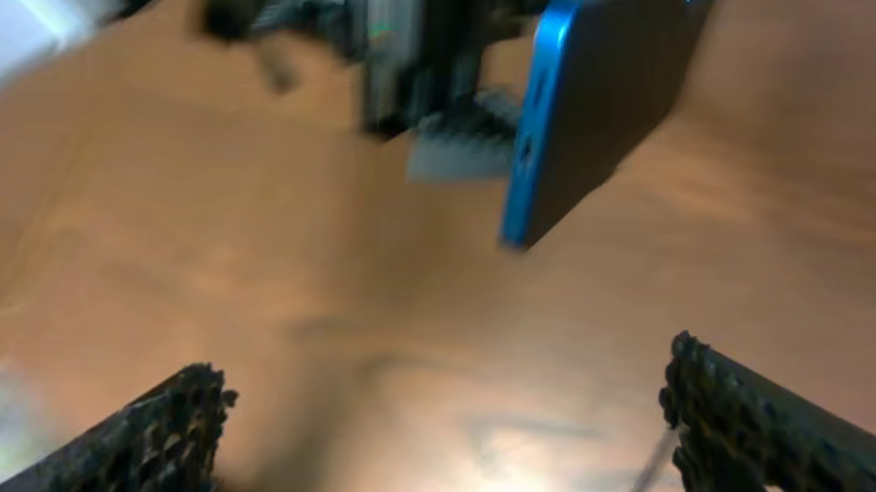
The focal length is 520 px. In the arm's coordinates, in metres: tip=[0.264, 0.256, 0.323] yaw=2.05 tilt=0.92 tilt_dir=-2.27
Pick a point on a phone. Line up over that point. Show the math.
Phone: at (623, 23)
Going straight down, the gripper lands at: (630, 425)
Gap right in the picture ≈ 0.044 m
Gap up in the picture ≈ 0.097 m
Picture right, in the arm's axes = (cos(yaw), sin(yaw)) = (cos(2.05), sin(2.05)) = (-0.461, 0.887)
Picture up, in the arm's axes = (-sin(yaw), cos(yaw)) = (-0.887, -0.461)
Move = gap right × picture right + gap up × picture up = 0.044 × (-0.461, 0.887) + 0.097 × (-0.887, -0.461) = (-0.106, -0.006) m
New position = tip + move = (0.264, 0.256) + (-0.106, -0.006) = (0.158, 0.250) m
Distance to move = √((-0.106)² + (-0.006)²) = 0.106 m
Lined up before moving (within 0.02 m)? 0.106 ≥ 0.02, so no
